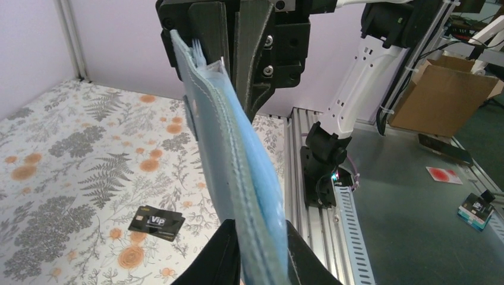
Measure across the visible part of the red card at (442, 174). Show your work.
True size: about 9.1 cm
Edge pixels: (429, 173), (459, 177)
Size in the image = sqrt((459 - 429)^2 + (177 - 173)^2) = 30 px
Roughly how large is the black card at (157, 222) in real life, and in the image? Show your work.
True size: about 8.8 cm
Edge pixels: (135, 216), (179, 228)
Size in the image = sqrt((179 - 135)^2 + (228 - 216)^2) = 46 px
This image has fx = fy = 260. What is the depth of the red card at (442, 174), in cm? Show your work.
Distance from the camera = focal length * true size / size in the image = 260 * 9.1 / 30 = 78.9 cm
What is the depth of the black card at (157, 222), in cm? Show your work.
Distance from the camera = focal length * true size / size in the image = 260 * 8.8 / 46 = 49.7 cm
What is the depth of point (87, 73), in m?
0.867
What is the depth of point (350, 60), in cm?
77.2
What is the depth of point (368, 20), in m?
0.436
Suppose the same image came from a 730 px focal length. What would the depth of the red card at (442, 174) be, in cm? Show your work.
Distance from the camera = focal length * true size / size in the image = 730 * 9.1 / 30 = 221.4 cm
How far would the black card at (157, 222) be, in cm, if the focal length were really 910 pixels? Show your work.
Distance from the camera = focal length * true size / size in the image = 910 * 8.8 / 46 = 174.1 cm
